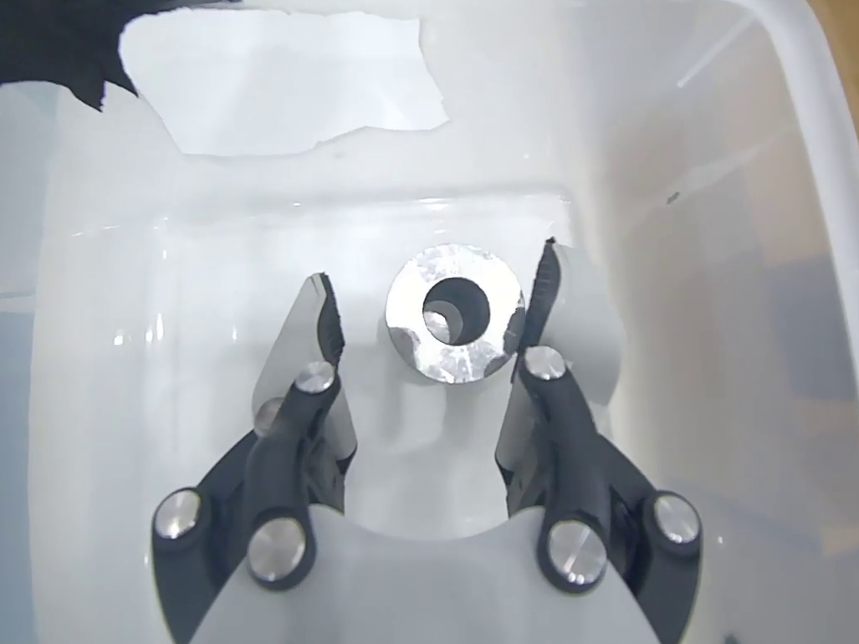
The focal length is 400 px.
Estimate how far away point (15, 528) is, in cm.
13.1
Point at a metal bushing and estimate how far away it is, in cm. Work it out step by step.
Pixel: (456, 304)
Opposite edges: (435, 380), (473, 247)
Apparent size = sqrt((473 - 435)**2 + (380 - 247)**2) = 138 px
Real size ~ 3.7 cm
Distance from the camera = focal length * real size / apparent size = 400 * 3.7 / 138 = 10.7 cm
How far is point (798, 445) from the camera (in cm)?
7.9
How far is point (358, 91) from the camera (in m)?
0.102
